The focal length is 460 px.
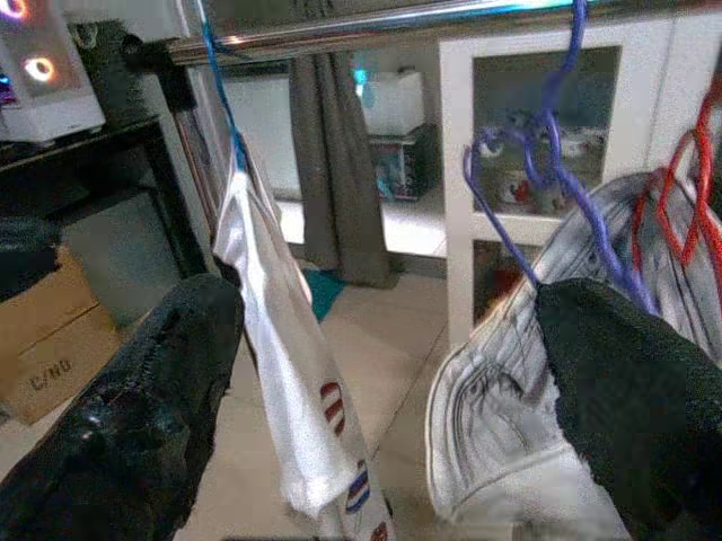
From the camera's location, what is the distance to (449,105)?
889 mm

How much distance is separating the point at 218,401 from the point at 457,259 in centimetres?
100.6

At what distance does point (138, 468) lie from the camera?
6.3 centimetres

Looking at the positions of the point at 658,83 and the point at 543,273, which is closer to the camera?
the point at 543,273

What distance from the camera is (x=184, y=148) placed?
0.425 metres

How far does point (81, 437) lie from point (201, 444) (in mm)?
22

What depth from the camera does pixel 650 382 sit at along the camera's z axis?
0.071 m

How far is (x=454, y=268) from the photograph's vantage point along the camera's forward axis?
3.536 feet

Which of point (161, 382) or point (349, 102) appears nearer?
point (161, 382)

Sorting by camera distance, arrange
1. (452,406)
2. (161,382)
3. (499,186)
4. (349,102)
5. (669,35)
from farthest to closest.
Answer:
(349,102), (499,186), (669,35), (452,406), (161,382)

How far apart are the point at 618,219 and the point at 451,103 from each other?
60.9 cm

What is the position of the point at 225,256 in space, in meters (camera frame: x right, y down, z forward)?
(-0.137, -0.010, 0.460)

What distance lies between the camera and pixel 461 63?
0.841 m

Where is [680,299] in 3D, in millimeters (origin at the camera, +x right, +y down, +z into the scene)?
(217, 22, 309)

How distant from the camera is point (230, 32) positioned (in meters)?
0.327

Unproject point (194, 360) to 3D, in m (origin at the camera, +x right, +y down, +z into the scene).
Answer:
(-0.028, 0.016, 0.077)

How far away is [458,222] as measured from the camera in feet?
3.313

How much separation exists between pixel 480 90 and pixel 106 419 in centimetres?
92.4

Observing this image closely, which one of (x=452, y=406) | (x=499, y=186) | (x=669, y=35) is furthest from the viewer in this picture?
(x=499, y=186)

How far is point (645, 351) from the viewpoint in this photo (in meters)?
0.073

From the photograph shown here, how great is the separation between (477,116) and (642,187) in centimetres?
61.2

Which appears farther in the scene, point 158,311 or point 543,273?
point 543,273

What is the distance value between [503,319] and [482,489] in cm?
13.2
